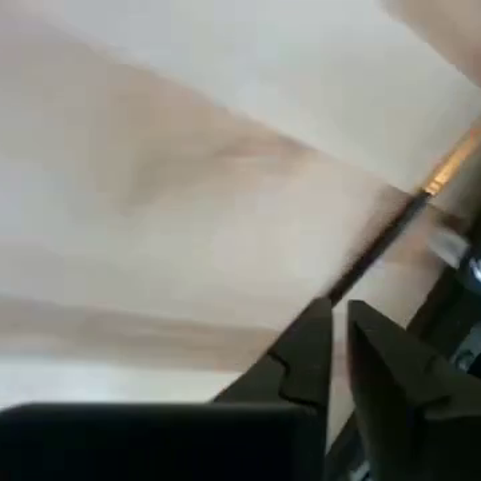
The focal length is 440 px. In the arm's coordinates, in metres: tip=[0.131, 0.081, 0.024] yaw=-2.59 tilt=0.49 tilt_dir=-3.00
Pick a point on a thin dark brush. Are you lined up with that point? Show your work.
Thin dark brush: at (386, 241)
Going straight down, the gripper lands at: (271, 235)
Offset right in the picture: about 0.049 m
Offset up in the picture: about -0.016 m
Picture right, in the arm's axes = (cos(yaw), sin(yaw)) = (cos(-2.59), sin(-2.59)) = (-0.852, -0.524)
Picture up, in the arm's axes = (-sin(yaw), cos(yaw)) = (0.524, -0.852)
Move = offset right * picture right + offset up * picture up = 0.049 * (-0.852, -0.524) + (-0.016) * (0.524, -0.852) = (-0.050, -0.012) m
New position = tip + move = (0.131, 0.081) + (-0.050, -0.012) = (0.081, 0.069) m
Distance to move = sqrt((-0.050)^2 + (-0.012)^2) = 0.051 m
Lined up (within 0.02 m)? 0.051 >= 0.02, so no
